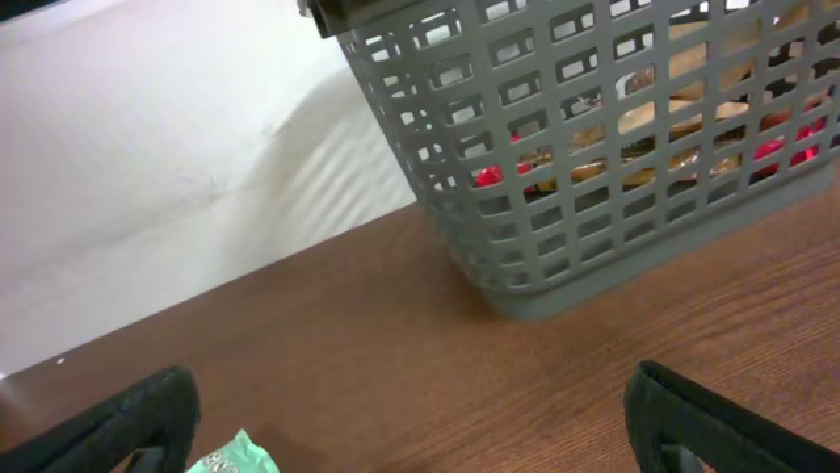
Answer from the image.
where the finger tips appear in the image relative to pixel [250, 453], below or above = above
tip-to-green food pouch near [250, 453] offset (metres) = left by 0.122, down by 0.199 and forward by 0.132
